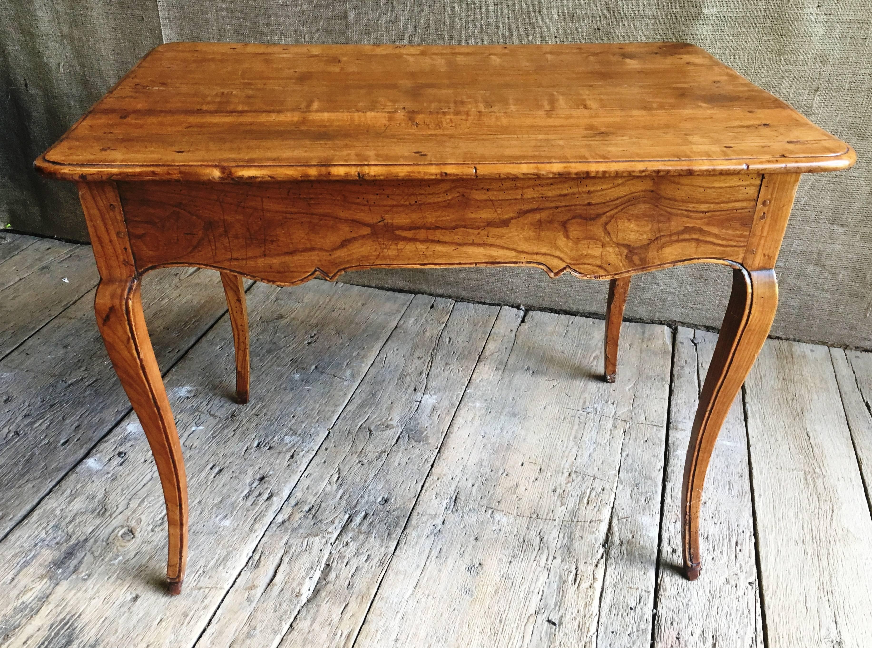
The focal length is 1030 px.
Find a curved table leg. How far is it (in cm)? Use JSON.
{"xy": [146, 404], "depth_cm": 145.4}
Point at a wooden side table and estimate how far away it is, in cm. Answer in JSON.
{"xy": [433, 189], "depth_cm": 132.6}
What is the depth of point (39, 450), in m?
1.88
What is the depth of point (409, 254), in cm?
137.0
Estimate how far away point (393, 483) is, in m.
1.82
